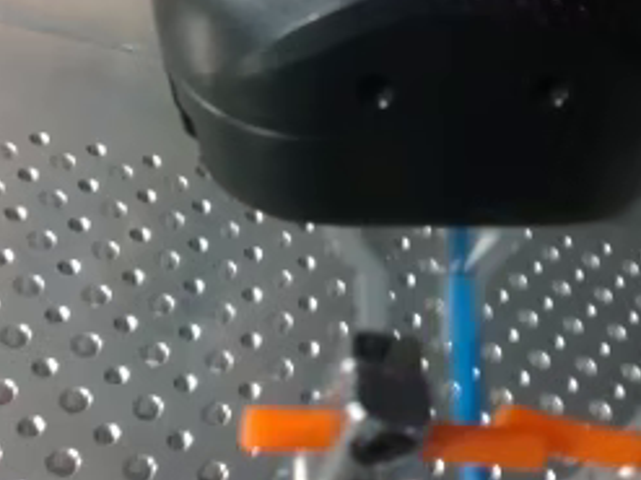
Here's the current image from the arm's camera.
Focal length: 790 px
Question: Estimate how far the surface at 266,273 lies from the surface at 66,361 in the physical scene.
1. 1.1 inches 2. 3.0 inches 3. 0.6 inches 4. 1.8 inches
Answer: 2.

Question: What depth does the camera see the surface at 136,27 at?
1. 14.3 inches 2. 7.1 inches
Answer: 1.

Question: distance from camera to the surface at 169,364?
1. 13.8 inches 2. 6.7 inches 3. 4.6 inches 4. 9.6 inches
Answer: 4.

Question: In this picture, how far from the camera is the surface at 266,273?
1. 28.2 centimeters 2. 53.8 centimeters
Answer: 1.

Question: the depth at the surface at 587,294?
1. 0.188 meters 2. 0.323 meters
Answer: 2.

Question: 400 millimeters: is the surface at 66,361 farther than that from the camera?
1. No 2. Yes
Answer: 1.

